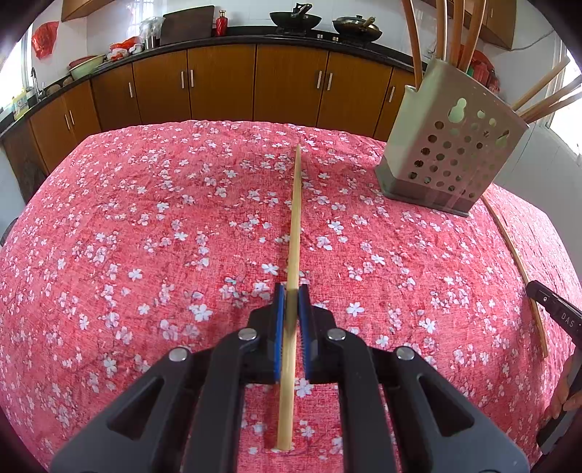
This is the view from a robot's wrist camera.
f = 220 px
Tell me how far into the scene the point at 270,250 sits, measured from the camera. Give it in cm. Digits only.
=> 15.1
For this image, determine the depth of the point at 170,100. Give it in cm. Digits only.
=> 100.2
Pick the farther one: the point at 432,73 or the point at 278,119.
=> point at 278,119
